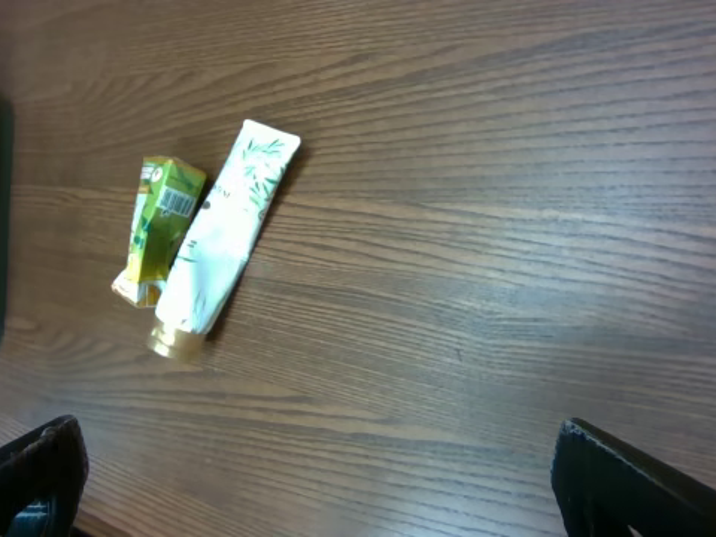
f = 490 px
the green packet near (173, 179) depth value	42.1 cm
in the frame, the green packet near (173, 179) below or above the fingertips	above
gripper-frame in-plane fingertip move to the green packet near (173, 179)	left 12.6 cm / down 3.5 cm
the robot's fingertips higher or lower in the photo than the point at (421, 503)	higher
